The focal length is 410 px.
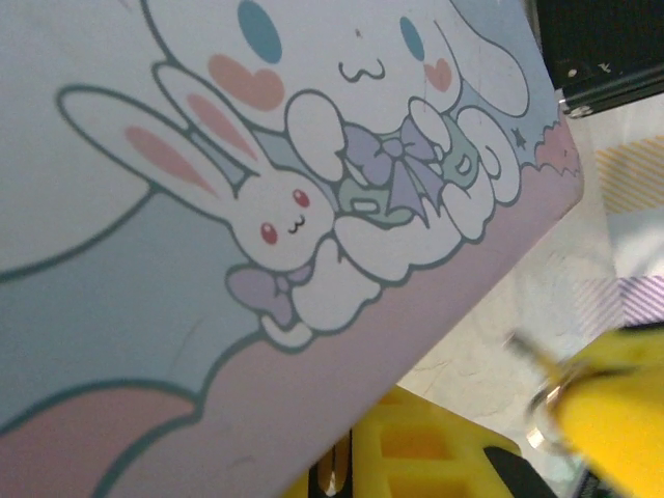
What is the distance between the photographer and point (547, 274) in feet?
1.097

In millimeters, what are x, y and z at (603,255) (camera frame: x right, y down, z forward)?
(317, 6, 462)

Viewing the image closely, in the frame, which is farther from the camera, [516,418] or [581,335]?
[581,335]

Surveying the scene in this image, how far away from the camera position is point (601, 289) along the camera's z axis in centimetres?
44.1

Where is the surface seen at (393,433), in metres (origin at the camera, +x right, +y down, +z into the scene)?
(0.011, 0.029, 0.064)

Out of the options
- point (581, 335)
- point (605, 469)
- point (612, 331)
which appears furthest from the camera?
point (581, 335)

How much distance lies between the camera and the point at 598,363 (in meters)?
0.114

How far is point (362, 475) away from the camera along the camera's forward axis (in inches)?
2.18

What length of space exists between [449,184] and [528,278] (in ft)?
0.885

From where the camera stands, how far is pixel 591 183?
0.465 meters

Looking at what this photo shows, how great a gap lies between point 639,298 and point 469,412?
460 millimetres

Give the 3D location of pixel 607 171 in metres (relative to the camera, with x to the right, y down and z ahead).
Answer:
(0.375, -0.105, 0.537)

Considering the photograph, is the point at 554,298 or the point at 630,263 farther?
the point at 630,263

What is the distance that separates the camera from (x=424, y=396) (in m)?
0.202

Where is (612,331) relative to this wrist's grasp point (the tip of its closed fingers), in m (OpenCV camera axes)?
(0.092, -0.009, 0.037)

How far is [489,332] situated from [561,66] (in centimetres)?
25.0

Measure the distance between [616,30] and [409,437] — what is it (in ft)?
1.283

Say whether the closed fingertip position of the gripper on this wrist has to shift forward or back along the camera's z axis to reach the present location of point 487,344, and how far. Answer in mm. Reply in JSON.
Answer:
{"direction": "forward", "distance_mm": 158}

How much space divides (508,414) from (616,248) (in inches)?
16.22

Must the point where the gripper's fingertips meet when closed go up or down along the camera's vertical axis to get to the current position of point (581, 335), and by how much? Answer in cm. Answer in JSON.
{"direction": "down", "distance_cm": 4.5}

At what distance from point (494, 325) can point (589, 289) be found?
22.3cm

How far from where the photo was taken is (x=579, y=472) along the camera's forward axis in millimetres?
331

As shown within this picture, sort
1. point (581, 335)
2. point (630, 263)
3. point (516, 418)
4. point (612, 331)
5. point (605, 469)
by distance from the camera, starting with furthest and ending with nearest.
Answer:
point (630, 263), point (581, 335), point (516, 418), point (612, 331), point (605, 469)

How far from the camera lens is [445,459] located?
60mm

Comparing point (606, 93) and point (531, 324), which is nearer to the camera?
point (531, 324)

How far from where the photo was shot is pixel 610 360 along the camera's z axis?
4.52 inches

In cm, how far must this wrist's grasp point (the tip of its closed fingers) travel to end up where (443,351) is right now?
14.0
